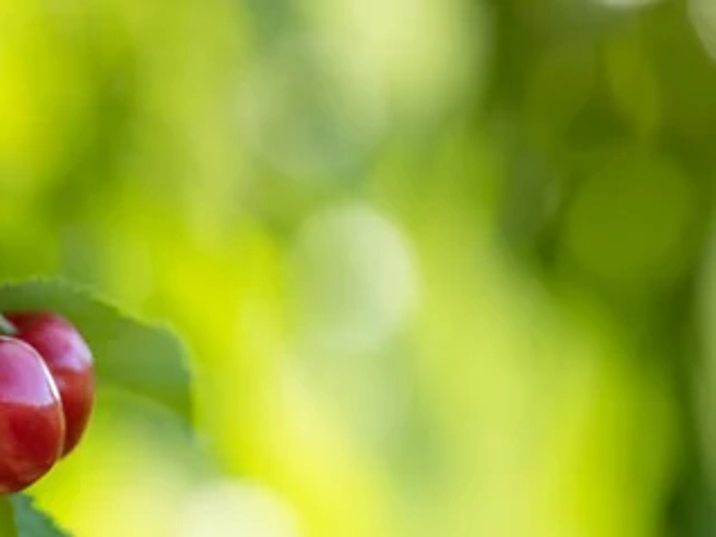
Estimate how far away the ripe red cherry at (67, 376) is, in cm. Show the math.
Endpoints: (11, 312), (68, 454)
Physical size: about 2.4 cm
Size in the image = sqrt((68 - 11)^2 + (454 - 312)^2) = 153 px
Focal length: about 6660 px
Distance from the camera = focal length * physical size / size in the image = 6660 * 2.4 / 153 = 104.5 cm
